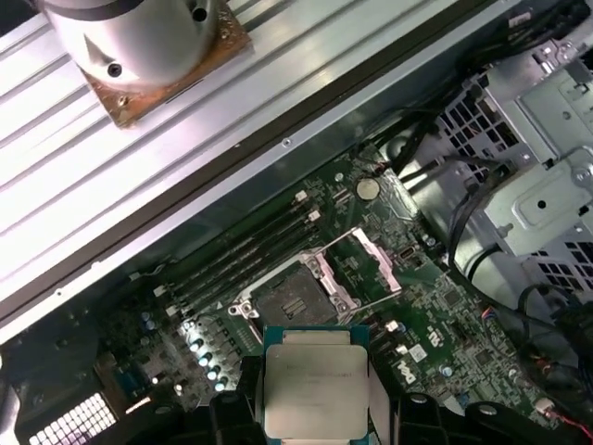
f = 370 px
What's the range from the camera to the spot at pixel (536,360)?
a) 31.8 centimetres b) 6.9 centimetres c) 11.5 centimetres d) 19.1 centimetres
a)
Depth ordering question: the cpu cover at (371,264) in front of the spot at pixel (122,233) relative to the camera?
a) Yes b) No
b)
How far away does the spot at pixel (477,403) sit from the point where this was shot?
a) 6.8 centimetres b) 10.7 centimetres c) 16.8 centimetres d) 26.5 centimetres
b)
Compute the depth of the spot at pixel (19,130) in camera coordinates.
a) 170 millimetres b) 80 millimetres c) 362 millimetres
c)
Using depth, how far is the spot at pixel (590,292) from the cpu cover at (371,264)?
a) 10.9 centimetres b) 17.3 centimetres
b)
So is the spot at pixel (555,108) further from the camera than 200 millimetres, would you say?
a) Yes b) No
a)
